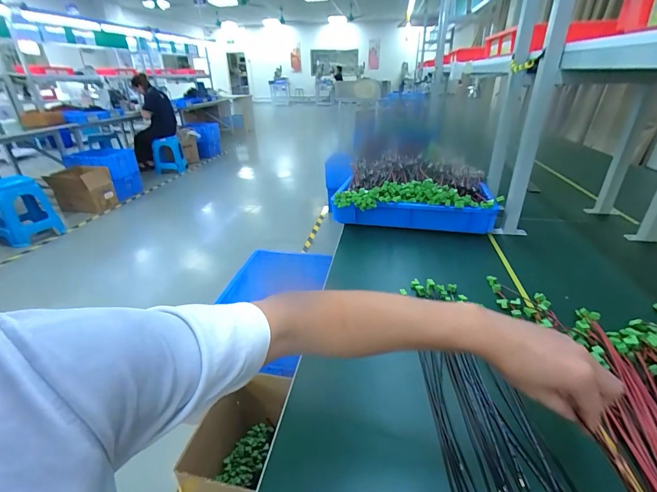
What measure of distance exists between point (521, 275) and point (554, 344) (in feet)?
2.02

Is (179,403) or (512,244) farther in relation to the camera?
(512,244)

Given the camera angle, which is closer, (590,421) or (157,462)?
(590,421)

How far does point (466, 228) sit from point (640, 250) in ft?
1.40

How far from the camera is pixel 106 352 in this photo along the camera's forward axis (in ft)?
0.67

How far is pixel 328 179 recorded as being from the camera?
2701 millimetres

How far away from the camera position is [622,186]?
0.99 meters

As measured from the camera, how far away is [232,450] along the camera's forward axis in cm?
100.8

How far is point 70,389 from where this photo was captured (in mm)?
183

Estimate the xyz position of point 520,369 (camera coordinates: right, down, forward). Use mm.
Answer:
(195, 126, 334)

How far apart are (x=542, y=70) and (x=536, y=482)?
0.78 meters

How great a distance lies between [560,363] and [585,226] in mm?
795

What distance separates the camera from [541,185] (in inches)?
46.96

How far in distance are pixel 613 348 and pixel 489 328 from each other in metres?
0.31

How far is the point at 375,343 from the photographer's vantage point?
1.191 ft

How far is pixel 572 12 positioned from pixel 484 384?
2.487 ft

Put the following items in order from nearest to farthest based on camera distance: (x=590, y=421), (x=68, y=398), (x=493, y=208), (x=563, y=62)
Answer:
(x=68, y=398) → (x=590, y=421) → (x=563, y=62) → (x=493, y=208)

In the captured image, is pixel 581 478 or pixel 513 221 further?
pixel 513 221

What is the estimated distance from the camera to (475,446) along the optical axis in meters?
0.39

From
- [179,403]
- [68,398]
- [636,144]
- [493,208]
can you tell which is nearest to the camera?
[68,398]

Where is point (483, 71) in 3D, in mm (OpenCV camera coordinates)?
(700, -787, 1485)

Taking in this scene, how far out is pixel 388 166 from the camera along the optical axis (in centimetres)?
101.7

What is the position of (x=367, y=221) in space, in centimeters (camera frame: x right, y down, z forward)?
(11.2, -6.8, 93.3)
